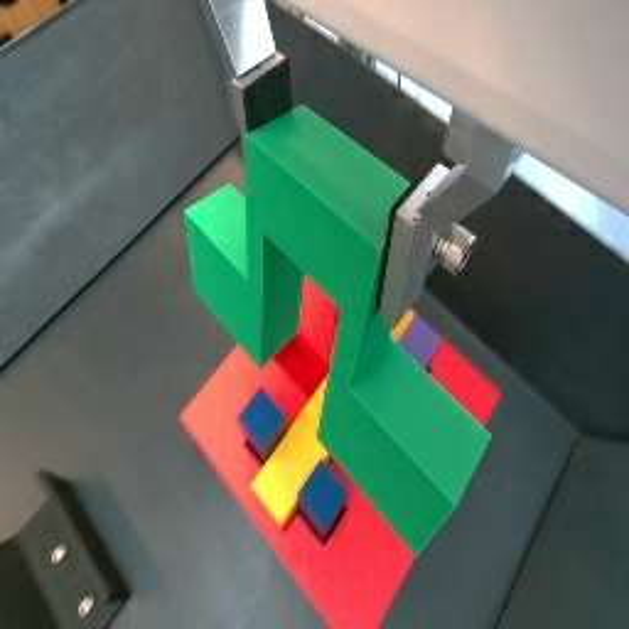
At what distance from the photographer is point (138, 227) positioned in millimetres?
521

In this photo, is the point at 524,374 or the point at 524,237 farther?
the point at 524,374

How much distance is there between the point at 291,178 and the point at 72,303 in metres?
0.465

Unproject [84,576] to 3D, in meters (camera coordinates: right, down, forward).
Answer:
(-0.220, 0.194, 0.374)

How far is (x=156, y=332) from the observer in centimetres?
47.4

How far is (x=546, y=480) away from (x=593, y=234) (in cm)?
19.9

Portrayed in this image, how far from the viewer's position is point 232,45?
13.1 cm

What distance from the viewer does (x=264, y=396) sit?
0.330m

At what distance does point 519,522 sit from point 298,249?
14.87 inches

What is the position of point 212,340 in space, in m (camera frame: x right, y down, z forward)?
(-0.116, 0.024, 0.469)

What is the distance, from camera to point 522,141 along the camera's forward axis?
0.066 m

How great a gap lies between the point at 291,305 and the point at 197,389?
0.285m

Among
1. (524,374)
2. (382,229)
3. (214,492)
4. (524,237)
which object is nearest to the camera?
(382,229)

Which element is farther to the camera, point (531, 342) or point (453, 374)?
point (531, 342)

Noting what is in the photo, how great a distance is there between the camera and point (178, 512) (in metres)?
0.400

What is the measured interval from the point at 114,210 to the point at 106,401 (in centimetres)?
19.1

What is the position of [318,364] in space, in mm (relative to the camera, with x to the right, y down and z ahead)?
(11, 41, 410)

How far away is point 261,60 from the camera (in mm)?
139

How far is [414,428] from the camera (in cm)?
14.9

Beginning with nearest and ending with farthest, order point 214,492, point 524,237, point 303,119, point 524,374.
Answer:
point 303,119 < point 524,237 < point 214,492 < point 524,374

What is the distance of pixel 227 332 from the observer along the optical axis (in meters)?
0.472

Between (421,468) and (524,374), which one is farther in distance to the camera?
(524,374)

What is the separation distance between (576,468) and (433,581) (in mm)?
175
